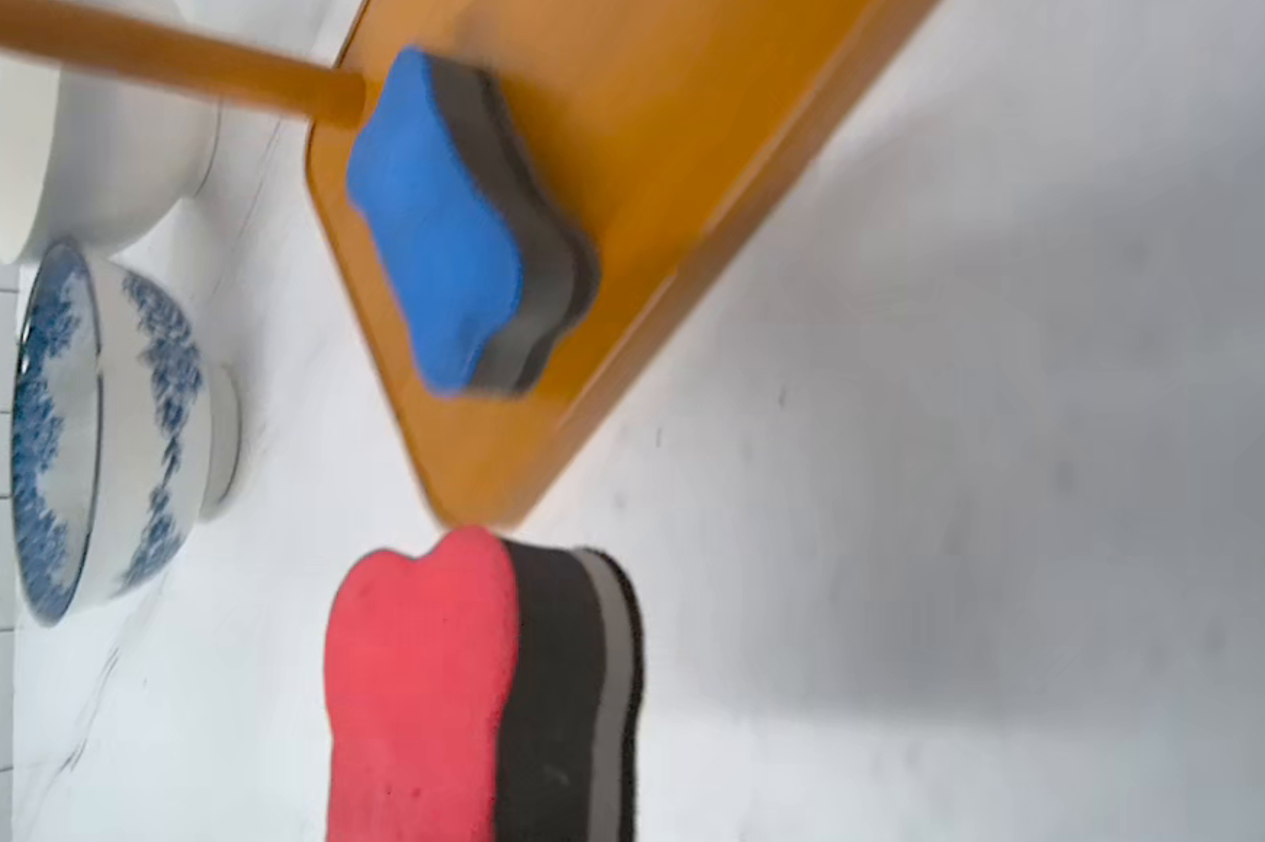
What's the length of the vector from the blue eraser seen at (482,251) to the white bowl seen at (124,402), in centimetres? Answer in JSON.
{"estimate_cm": 15.5}

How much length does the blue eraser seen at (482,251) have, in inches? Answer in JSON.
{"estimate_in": 2.8}

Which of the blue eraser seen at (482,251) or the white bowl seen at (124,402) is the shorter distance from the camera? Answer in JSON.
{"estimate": "blue eraser"}

